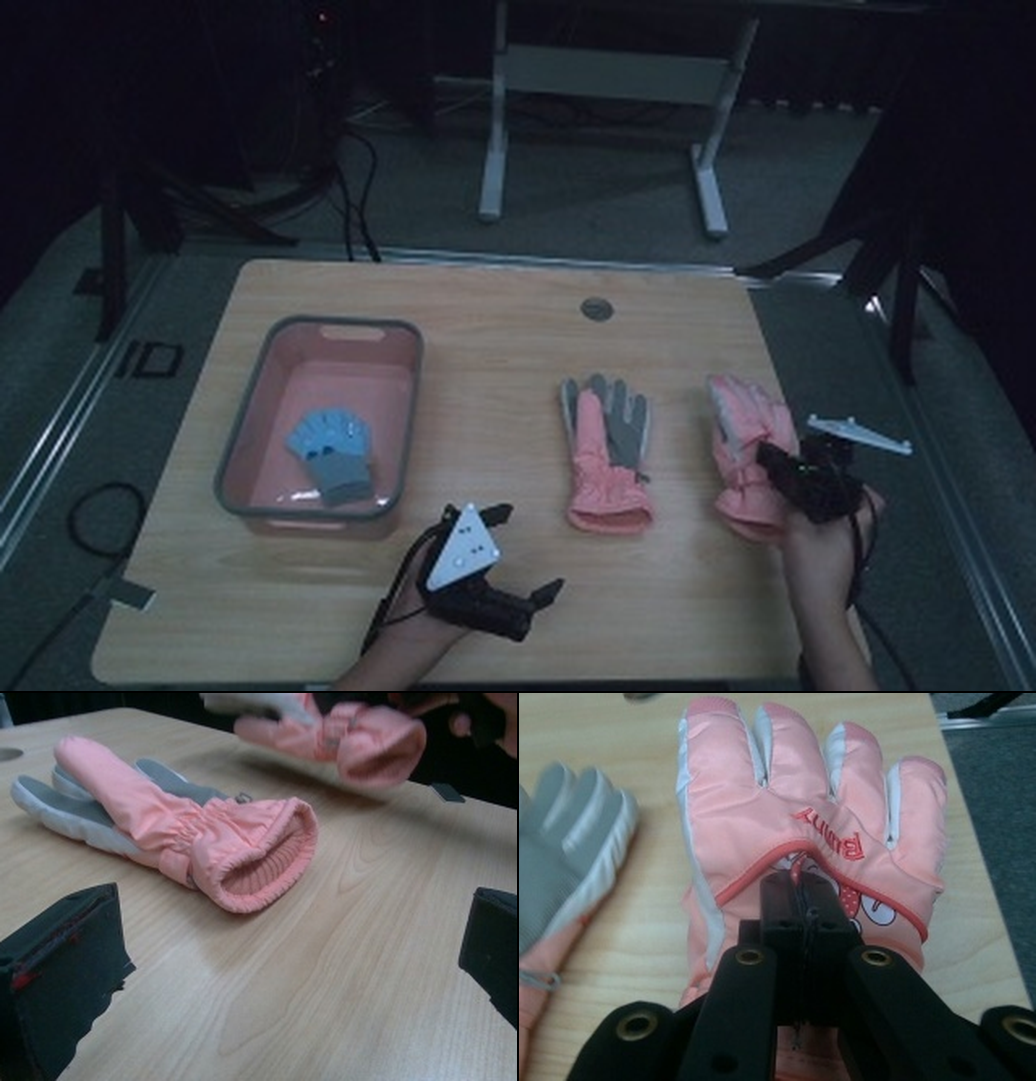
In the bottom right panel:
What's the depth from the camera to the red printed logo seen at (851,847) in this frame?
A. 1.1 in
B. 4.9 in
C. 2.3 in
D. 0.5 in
B. 4.9 in
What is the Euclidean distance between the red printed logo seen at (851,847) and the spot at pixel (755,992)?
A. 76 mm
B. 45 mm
A. 76 mm
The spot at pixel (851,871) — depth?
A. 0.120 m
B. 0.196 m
A. 0.120 m
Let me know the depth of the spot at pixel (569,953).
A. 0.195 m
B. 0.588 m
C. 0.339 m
A. 0.195 m
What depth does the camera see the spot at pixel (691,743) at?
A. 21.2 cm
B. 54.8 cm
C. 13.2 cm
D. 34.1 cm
C. 13.2 cm
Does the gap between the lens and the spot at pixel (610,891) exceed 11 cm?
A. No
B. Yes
B. Yes
